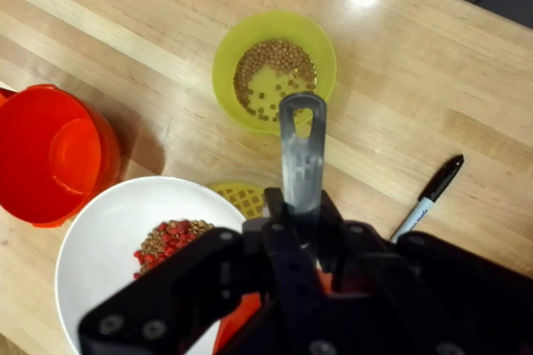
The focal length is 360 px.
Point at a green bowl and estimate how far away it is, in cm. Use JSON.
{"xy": [226, 74], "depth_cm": 38.1}
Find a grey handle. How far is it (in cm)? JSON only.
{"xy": [304, 160], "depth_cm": 14.5}
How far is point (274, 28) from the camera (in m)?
0.365
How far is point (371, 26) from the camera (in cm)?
36.5
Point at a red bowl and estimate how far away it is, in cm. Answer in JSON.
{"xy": [20, 158], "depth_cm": 40.7}
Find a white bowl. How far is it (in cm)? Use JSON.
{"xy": [100, 231], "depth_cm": 29.7}
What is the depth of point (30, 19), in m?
0.453
